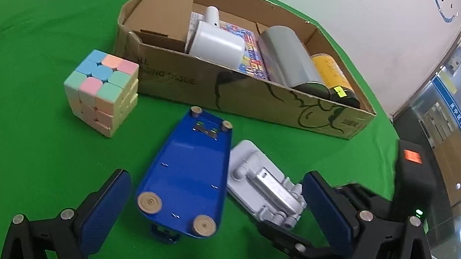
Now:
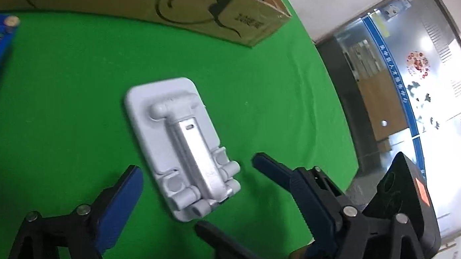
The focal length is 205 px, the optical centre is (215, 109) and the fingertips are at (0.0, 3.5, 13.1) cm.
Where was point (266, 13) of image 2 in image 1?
[361, 116]
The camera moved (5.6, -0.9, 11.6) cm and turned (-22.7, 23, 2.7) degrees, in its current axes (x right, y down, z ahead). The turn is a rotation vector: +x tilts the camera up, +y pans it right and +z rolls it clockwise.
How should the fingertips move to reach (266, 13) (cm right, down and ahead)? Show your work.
In image 1: (361, 116)
Lens distortion: too large to triangulate
Estimated depth ≈ 21.7 cm
Right of the camera ≈ 6.0 cm
Down from the camera ≈ -11.4 cm
From the fingertips = (right, down, depth) − fingertips = (6.0, -11.4, 21.7) − (0.0, 3.5, 13.1) = (6.0, -14.9, 8.6) cm
Between the fingers? no
